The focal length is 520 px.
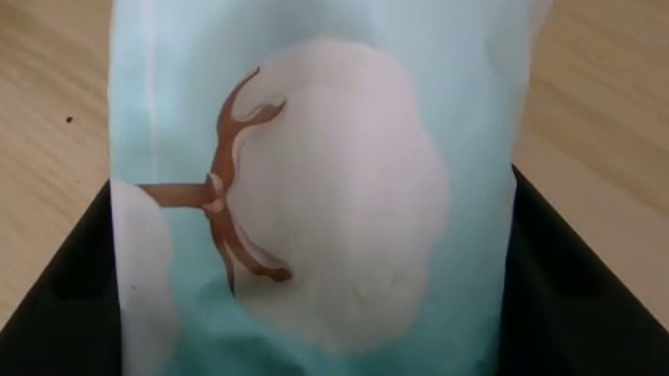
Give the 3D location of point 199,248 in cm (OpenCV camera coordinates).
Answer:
(-2.0, 0.9, 7.6)

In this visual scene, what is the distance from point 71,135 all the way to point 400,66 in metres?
0.200

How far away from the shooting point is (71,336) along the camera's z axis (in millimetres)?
71

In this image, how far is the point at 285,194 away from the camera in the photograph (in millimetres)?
77

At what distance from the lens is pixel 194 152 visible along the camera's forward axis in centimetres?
7.4

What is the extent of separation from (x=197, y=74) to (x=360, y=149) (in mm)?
26

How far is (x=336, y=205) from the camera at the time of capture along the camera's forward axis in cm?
7.7

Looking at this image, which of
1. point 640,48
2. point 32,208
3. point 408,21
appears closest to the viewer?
point 408,21

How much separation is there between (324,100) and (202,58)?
1.9 centimetres

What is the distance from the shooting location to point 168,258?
2.98 inches

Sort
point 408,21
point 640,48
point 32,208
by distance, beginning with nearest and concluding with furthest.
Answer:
point 408,21 < point 32,208 < point 640,48

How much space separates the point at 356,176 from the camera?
76mm

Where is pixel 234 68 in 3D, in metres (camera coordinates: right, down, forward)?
(-0.015, -0.017, 0.074)

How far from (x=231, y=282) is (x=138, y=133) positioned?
0.086ft

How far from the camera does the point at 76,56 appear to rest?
0.245 m

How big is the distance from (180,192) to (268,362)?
0.028 m

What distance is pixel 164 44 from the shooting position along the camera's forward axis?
0.241ft

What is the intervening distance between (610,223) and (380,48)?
0.213m

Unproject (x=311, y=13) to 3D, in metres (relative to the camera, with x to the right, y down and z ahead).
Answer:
(-0.003, -0.025, 0.074)

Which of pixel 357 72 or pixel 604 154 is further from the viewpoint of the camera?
pixel 604 154

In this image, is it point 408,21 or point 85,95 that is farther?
point 85,95

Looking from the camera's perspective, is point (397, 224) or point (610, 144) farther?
point (610, 144)

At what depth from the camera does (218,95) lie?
0.074 metres
